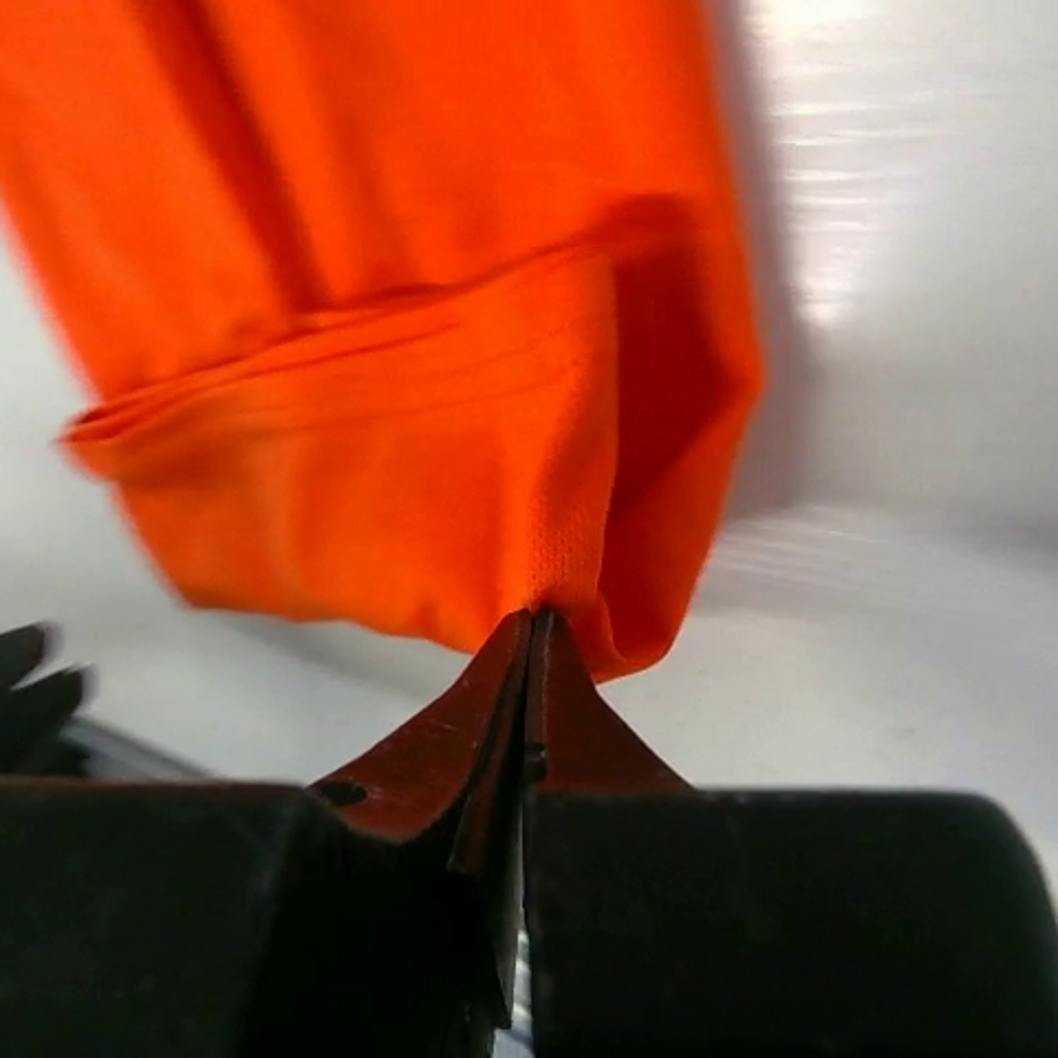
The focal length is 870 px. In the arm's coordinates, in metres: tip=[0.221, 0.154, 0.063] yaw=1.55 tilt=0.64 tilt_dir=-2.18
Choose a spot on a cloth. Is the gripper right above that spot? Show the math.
Cloth: at (389, 265)
Where the gripper would land: (586, 585)
Offset right in the image ≈ -0.067 m
Offset up in the image ≈ 0.045 m
Image right, in the arm's axes = (cos(yaw), sin(yaw)) = (cos(1.55), sin(1.55)) = (0.021, 1.000)
Image up, in the arm's axes = (-sin(yaw), cos(yaw)) = (-1.000, 0.021)
Move = offset right × image right + offset up × image up = -0.067 × (0.021, 1.000) + 0.045 × (-1.000, 0.021) = (-0.046, -0.066) m
New position = tip + move = (0.221, 0.154) + (-0.046, -0.066) = (0.175, 0.088) m
Length of the move = √((-0.046)² + (-0.066)²) = 0.080 m
Lined up (within 0.02 m)? 0.080 ≥ 0.02, so no
